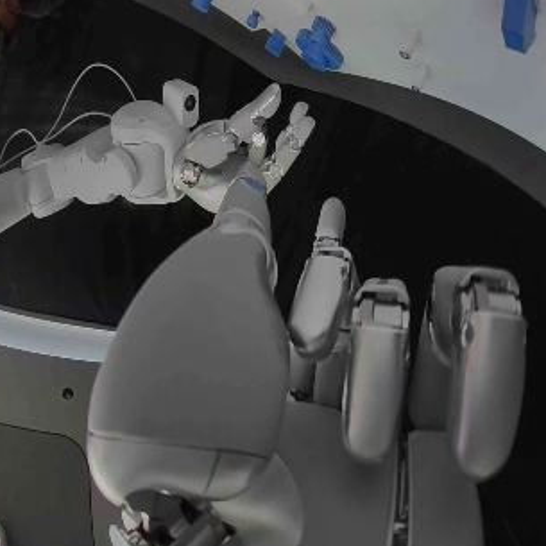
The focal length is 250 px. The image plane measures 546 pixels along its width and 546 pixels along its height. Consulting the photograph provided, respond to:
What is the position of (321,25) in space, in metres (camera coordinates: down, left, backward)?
(-0.187, -0.047, -0.183)

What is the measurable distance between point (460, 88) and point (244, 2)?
21.5 centimetres

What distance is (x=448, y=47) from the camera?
0.365 ft

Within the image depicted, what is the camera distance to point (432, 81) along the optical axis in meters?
0.160

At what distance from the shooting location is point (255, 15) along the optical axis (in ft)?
0.653

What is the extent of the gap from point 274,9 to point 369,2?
0.103 m

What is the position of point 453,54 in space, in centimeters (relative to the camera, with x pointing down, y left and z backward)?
(-11.8, -12.5, -11.3)

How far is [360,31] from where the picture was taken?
6.54 inches

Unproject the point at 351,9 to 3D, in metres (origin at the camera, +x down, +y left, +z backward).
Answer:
(-0.167, -0.064, -0.145)

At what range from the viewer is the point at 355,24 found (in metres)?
0.160

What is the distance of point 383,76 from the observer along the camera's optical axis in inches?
8.39

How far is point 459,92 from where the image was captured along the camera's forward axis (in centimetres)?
14.3

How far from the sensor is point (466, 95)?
13.9 cm

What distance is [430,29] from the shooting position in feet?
0.359
